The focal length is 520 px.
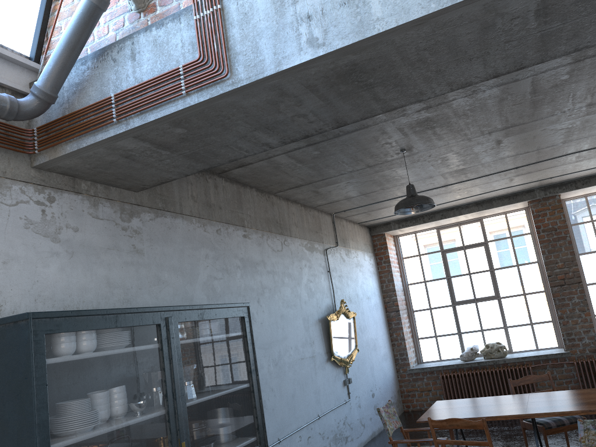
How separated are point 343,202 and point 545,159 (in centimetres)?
315

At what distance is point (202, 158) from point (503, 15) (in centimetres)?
240

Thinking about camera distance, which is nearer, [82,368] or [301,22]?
[301,22]

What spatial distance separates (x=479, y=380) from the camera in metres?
9.82

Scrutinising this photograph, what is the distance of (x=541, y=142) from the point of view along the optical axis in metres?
6.89

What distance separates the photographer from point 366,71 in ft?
10.2

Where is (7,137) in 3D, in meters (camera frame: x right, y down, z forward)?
(-2.06, -0.61, 3.67)

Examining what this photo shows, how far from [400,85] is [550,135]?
4140mm

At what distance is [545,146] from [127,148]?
5.75 meters

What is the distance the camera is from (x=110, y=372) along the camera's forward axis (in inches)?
130

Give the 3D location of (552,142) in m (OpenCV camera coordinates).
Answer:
(3.42, -1.09, 6.94)

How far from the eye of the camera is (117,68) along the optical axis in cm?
351

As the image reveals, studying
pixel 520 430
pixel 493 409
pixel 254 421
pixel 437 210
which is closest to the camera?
pixel 254 421

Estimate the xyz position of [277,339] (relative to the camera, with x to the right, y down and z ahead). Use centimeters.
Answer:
(-25, 146, 653)

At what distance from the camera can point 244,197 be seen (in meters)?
6.57

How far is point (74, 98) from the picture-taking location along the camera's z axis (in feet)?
12.0

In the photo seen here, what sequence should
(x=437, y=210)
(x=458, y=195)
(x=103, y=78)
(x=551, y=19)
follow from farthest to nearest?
(x=437, y=210) > (x=458, y=195) > (x=103, y=78) > (x=551, y=19)

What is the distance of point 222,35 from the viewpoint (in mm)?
3117

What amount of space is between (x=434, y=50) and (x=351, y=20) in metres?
0.55

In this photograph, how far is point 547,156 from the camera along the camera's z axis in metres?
7.67

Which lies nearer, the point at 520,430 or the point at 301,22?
the point at 301,22

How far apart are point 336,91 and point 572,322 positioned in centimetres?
823

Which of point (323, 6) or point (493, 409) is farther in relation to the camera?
point (493, 409)
